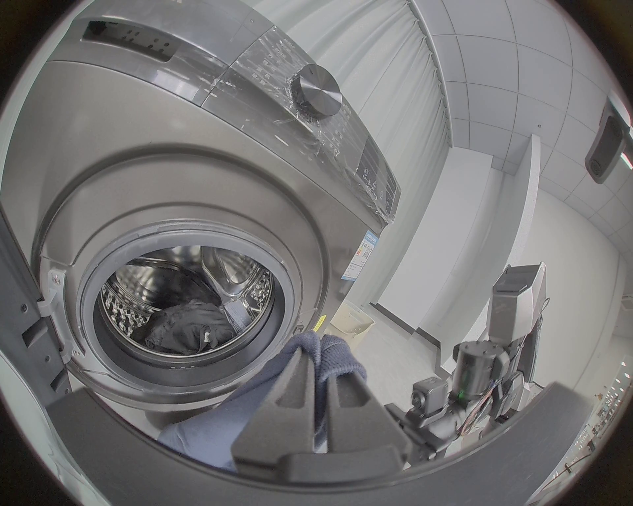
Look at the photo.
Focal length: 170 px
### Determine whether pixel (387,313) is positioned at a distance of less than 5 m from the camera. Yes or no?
yes

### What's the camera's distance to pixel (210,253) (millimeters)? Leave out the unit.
419

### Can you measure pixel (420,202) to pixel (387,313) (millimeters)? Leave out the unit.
1635

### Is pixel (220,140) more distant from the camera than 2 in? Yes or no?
yes

